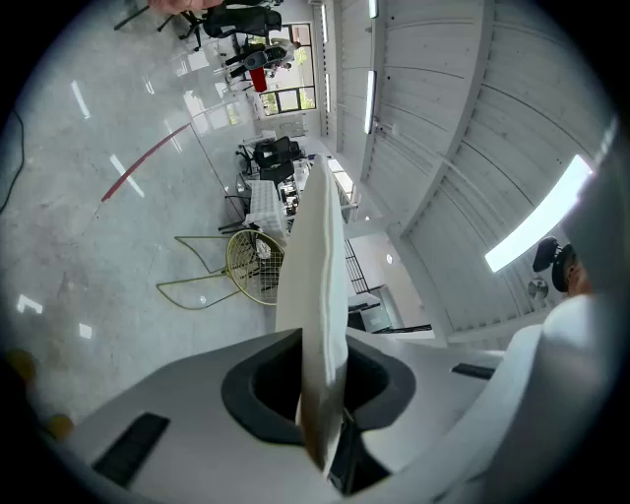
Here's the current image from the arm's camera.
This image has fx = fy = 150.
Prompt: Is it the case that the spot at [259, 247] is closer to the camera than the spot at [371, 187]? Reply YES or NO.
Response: YES

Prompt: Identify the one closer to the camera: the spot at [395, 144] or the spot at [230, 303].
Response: The spot at [230, 303], it seems.

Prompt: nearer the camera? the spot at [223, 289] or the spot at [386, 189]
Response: That would be the spot at [223, 289].

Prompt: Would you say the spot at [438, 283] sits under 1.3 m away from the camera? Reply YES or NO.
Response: NO

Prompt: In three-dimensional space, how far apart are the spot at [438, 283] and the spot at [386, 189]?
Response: I'd say 1.99 m.

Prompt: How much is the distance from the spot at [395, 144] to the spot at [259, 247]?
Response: About 2.68 m, straight-line.

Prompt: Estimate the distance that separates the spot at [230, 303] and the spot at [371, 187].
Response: That's roughly 3.49 m.

